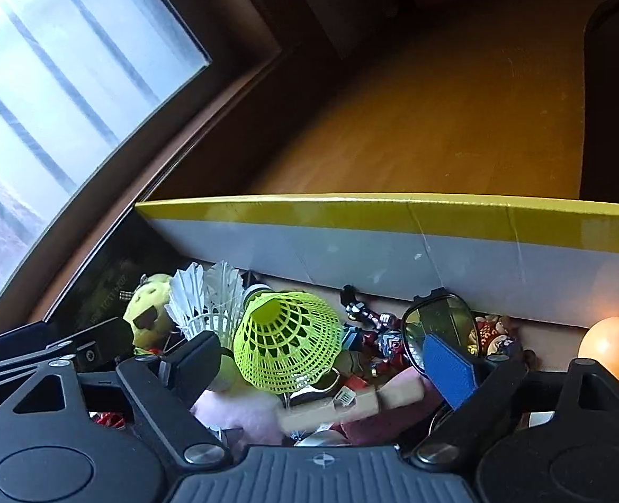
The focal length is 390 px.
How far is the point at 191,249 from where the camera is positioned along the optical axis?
1.397 feet

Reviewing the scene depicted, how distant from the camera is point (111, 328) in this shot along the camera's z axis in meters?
0.179

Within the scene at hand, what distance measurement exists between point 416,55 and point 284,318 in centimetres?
49.4

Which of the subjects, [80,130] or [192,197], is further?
[80,130]

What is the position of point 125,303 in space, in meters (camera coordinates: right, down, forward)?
(-0.215, 0.061, 0.424)

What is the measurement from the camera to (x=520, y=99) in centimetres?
33.8

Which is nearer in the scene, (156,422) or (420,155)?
(156,422)

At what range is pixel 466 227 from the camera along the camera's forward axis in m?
0.172

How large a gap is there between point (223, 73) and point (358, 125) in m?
0.286

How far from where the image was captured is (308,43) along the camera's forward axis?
604 millimetres

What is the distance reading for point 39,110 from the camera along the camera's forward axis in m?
0.522

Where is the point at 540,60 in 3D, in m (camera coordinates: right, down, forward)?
(0.269, -0.223, 0.365)

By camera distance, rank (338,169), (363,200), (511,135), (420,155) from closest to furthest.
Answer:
1. (363,200)
2. (511,135)
3. (420,155)
4. (338,169)

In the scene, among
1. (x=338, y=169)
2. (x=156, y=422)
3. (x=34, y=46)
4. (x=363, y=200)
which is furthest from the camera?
(x=34, y=46)

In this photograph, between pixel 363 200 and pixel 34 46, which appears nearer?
pixel 363 200

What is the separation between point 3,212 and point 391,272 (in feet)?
2.019

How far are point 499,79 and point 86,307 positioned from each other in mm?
535

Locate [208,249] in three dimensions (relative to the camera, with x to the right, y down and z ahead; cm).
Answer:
(-10.3, -0.2, 39.4)

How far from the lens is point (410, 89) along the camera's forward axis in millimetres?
466

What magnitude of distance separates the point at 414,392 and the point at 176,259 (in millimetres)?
362

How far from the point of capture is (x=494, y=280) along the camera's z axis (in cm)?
18.7

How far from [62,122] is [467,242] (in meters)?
0.659

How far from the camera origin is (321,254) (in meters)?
0.268
